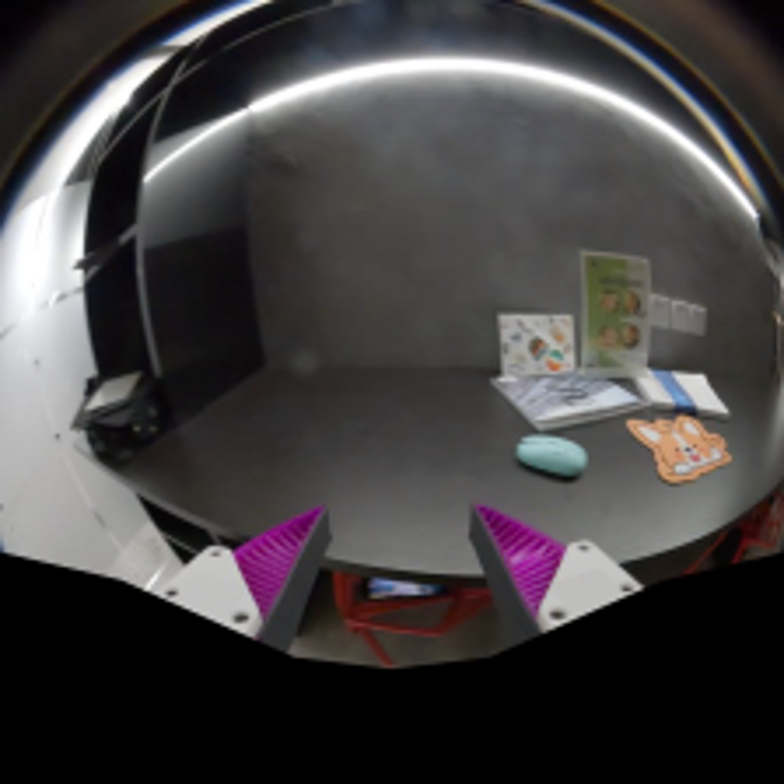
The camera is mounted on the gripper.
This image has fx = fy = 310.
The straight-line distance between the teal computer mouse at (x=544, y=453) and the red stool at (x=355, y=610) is 41 cm.
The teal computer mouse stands 4 cm high.
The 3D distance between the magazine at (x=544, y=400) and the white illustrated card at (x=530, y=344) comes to 20 cm.
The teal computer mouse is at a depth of 38 cm.
